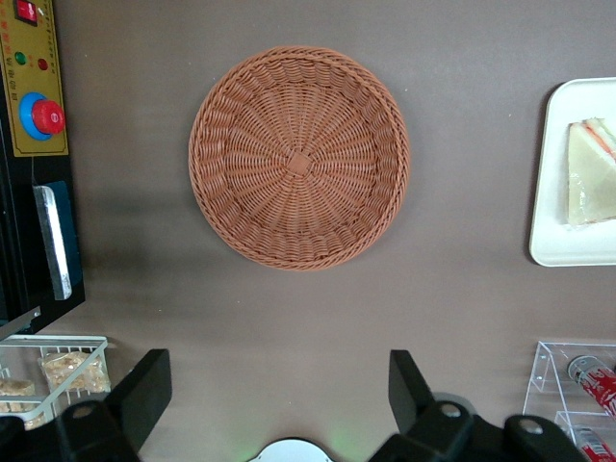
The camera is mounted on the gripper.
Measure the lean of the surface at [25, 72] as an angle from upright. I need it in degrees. 1 degree.
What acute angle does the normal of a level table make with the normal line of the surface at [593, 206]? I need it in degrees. 73 degrees.
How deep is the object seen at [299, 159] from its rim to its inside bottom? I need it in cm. 4.5 cm.
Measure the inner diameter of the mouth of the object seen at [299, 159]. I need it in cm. 27.2 cm.
